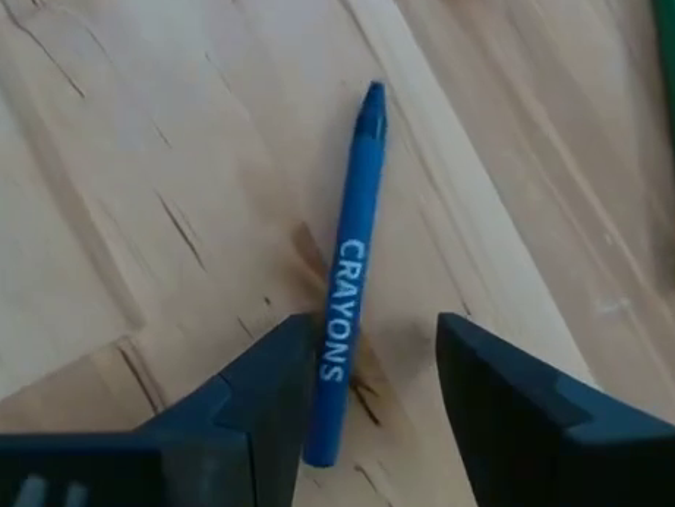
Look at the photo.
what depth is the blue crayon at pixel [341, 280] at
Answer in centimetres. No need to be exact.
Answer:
10 centimetres
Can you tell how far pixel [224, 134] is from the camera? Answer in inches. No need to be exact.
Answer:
4 inches
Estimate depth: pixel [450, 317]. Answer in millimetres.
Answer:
104 millimetres
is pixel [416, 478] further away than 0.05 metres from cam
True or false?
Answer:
true
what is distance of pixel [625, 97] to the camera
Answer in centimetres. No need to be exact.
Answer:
11 centimetres
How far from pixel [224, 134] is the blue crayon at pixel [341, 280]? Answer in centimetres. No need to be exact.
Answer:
4 centimetres
